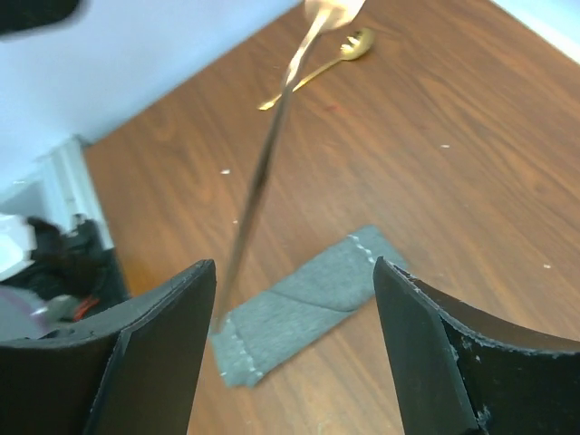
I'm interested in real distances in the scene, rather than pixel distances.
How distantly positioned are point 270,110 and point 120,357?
0.548 metres

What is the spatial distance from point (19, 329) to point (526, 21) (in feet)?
2.887

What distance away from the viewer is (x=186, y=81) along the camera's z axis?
2.128 ft

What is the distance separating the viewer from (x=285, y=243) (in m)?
0.493

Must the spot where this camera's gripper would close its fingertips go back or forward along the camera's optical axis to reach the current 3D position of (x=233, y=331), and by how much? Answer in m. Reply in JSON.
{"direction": "forward", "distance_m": 0.291}

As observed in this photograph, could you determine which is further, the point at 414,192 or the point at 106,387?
the point at 414,192

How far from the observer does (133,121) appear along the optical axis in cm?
64.9

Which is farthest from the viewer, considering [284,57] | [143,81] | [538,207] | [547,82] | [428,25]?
[143,81]

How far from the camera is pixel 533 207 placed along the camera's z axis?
1.395 feet

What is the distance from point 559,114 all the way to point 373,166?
0.243 metres

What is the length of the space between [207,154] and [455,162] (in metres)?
0.373

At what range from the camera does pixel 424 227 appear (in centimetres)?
45.1

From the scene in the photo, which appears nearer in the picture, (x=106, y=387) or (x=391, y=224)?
(x=106, y=387)

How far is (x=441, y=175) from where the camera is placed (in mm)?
467

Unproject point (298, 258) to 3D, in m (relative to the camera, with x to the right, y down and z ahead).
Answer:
(0.002, 0.048, 0.480)

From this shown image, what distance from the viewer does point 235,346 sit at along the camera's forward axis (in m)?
0.432

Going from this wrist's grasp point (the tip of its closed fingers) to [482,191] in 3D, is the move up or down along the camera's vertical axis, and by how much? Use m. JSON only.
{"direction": "up", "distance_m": 0.058}

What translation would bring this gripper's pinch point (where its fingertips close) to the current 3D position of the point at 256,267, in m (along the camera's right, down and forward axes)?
(-0.054, 0.044, 0.342)

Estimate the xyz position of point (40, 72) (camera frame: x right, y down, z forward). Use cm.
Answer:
(-40.2, -23.6, 55.1)

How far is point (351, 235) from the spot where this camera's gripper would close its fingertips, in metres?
0.295

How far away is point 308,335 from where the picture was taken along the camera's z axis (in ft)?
1.384

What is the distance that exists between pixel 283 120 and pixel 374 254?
0.263 metres

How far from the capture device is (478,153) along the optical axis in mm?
464

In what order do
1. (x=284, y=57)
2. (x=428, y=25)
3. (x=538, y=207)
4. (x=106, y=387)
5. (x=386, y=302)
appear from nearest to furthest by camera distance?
(x=106, y=387), (x=386, y=302), (x=538, y=207), (x=428, y=25), (x=284, y=57)

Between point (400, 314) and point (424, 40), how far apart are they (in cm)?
55.4

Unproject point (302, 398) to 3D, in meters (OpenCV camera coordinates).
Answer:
(0.006, 0.209, 0.423)

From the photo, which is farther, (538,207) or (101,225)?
(101,225)
